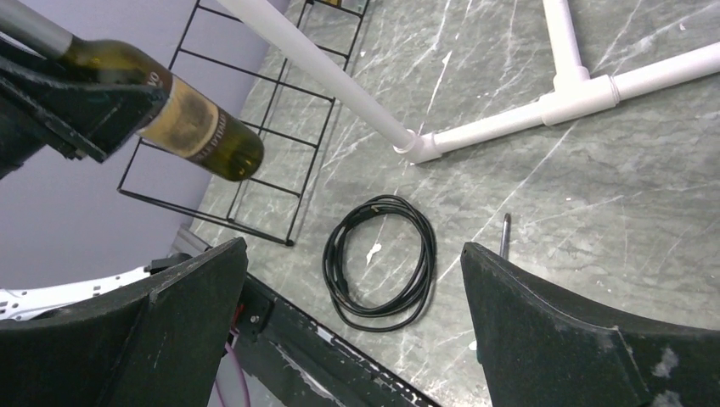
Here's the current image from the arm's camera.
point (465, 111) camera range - 19 inches
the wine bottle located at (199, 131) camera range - 16 inches
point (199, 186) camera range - 33 inches
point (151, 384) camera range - 3 inches
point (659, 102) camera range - 14 inches
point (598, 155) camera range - 15 inches
